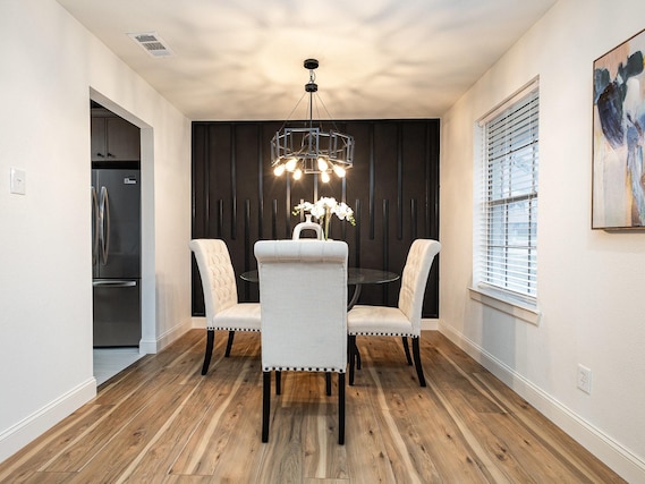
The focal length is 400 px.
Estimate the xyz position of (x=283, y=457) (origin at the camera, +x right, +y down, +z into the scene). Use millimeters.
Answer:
(-186, 1031, 1903)

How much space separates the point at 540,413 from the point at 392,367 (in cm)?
111

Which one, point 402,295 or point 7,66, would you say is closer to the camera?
point 7,66

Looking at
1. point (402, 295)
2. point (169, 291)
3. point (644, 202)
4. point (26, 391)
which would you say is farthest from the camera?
point (169, 291)

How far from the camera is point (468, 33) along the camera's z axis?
2671 mm

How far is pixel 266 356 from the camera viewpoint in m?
2.09

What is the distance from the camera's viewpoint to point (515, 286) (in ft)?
9.99

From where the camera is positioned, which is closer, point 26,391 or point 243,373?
point 26,391

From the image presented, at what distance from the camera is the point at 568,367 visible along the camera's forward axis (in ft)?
7.22

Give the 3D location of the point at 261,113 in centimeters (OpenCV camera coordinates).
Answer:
(-68, -141, 438)

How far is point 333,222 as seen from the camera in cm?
466

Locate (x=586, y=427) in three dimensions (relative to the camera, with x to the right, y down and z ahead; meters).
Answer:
(1.31, 0.92, 2.03)

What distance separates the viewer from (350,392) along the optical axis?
2725 mm

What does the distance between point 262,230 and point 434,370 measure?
96.2 inches

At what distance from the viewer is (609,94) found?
186 centimetres

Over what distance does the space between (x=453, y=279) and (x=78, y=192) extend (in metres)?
3.43

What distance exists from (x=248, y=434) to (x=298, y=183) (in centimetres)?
306

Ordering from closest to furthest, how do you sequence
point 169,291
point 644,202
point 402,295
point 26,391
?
1. point 644,202
2. point 26,391
3. point 402,295
4. point 169,291

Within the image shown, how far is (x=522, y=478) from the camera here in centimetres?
176

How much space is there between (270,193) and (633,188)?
3.53 metres

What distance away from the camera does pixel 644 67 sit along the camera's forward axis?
1.65 meters

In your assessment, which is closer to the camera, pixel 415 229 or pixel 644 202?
pixel 644 202

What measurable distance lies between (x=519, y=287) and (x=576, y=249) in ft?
2.88
